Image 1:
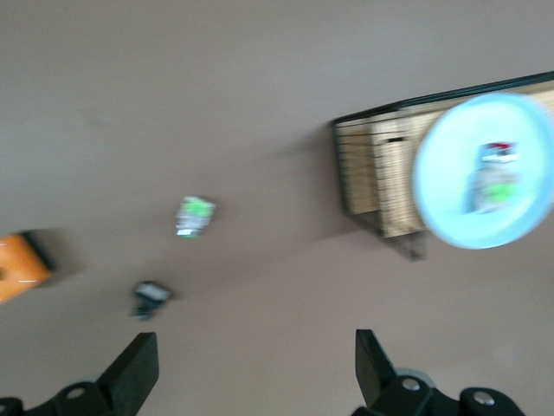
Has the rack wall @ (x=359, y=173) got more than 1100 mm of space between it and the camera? no
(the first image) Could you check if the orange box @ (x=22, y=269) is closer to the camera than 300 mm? no
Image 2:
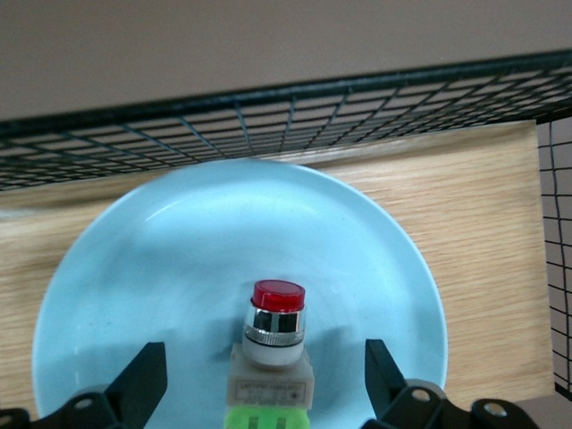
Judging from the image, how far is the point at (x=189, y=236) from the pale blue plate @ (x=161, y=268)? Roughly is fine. 21 mm
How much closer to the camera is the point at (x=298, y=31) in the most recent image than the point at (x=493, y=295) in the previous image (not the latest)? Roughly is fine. 320 mm
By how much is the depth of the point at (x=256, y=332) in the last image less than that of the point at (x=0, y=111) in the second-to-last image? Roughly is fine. 334 mm
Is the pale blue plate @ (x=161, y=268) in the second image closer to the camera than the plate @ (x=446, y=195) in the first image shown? yes
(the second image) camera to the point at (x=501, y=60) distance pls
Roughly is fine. 69 mm
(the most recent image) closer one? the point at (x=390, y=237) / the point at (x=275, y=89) the point at (x=275, y=89)
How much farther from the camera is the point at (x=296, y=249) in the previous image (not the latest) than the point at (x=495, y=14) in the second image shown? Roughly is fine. 247 mm
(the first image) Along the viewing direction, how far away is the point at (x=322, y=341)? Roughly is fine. 619 mm
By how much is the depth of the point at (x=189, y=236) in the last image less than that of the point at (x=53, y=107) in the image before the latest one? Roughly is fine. 326 mm
